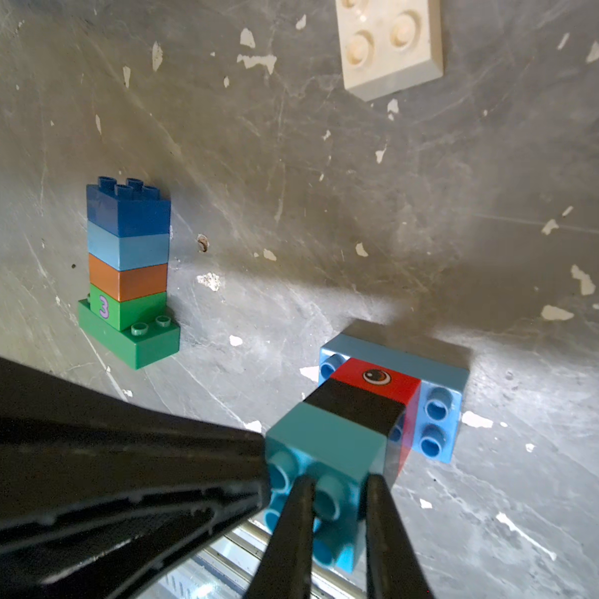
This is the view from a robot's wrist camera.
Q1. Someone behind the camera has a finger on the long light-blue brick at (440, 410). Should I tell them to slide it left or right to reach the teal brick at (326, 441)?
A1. left

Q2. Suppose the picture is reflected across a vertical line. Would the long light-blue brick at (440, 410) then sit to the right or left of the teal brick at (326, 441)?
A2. left

